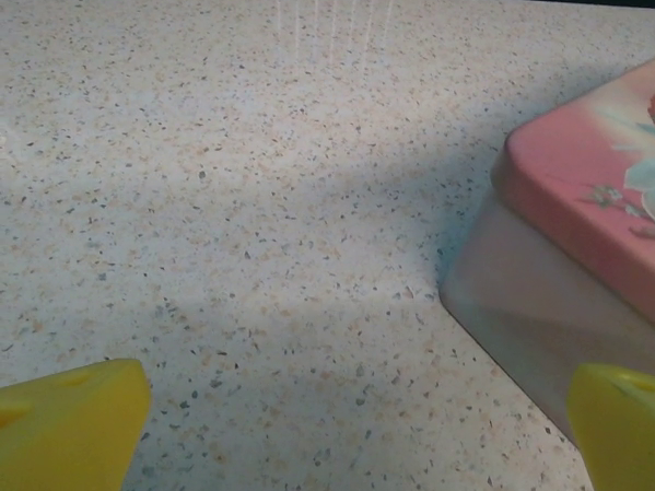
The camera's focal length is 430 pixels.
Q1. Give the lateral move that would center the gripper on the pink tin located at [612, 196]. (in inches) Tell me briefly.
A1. Best guess: 2.7 inches to the right.

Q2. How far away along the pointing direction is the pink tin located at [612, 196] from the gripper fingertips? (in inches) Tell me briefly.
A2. 1.5 inches.

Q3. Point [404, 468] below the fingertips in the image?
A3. Yes.

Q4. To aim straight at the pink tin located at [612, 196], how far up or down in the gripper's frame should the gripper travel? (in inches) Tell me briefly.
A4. Looks like 1.1 inches up.

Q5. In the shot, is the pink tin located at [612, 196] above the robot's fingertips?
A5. Yes.

